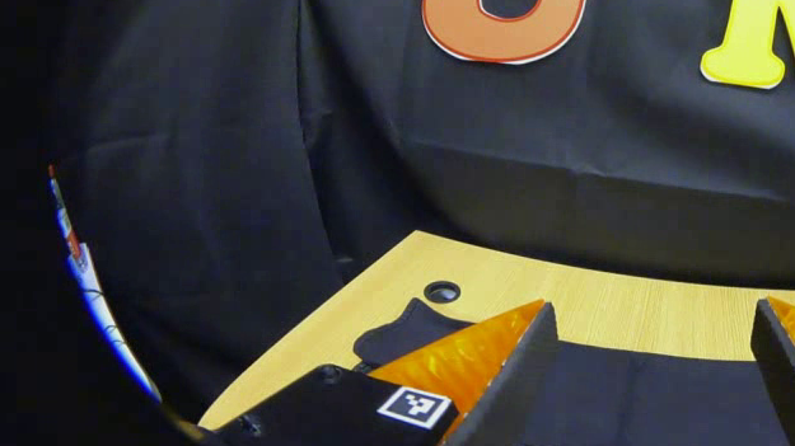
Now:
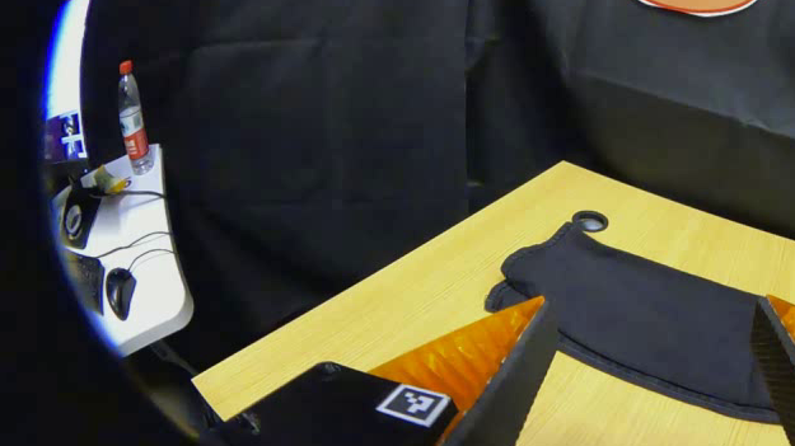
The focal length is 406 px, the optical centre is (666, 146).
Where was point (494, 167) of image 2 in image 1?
[359, 240]
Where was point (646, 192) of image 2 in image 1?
[501, 252]
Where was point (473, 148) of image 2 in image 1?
[334, 224]
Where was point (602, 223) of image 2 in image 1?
[455, 291]
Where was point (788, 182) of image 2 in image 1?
[637, 224]
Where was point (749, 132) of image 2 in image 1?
[584, 179]
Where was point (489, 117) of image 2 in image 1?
[340, 192]
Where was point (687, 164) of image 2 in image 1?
[531, 219]
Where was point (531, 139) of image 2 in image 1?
[385, 208]
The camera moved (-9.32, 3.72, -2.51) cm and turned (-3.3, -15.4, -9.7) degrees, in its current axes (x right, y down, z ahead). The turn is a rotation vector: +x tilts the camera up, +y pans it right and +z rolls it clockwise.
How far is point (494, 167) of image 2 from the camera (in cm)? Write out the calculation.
In image 1: (359, 240)
Lens distortion: too large to triangulate
Estimated depth ≈ 82.3 cm
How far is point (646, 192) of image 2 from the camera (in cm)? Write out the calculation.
In image 1: (501, 252)
Lens distortion: too large to triangulate
Estimated depth ≈ 68.8 cm
